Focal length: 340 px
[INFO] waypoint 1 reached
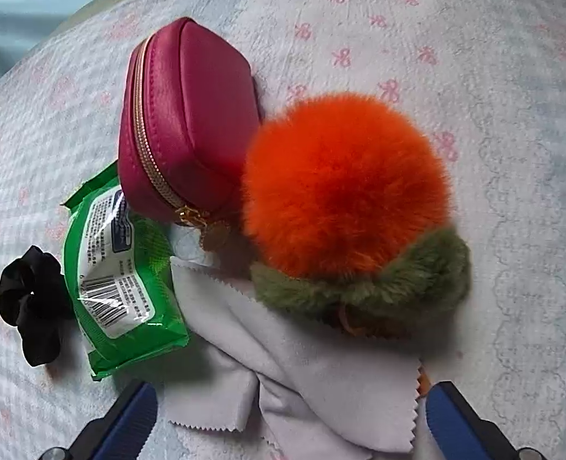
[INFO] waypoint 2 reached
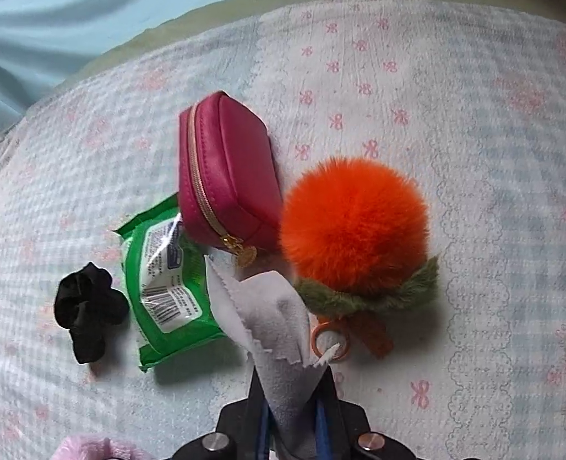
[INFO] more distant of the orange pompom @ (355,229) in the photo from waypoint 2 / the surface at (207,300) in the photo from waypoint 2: the surface at (207,300) in the photo from waypoint 2
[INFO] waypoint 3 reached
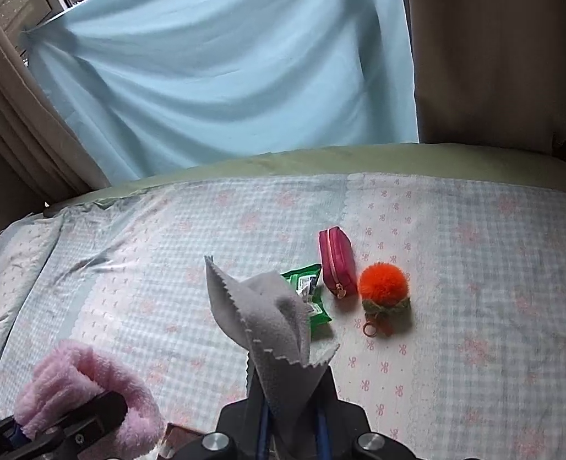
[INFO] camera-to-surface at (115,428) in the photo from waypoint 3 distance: 137 millimeters
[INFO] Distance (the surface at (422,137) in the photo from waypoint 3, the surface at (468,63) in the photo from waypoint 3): 250 millimeters
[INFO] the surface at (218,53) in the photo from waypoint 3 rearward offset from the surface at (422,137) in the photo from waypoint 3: 120 millimeters
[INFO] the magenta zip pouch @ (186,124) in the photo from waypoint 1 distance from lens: 111 millimeters
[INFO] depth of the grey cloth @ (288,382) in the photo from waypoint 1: 121 millimeters
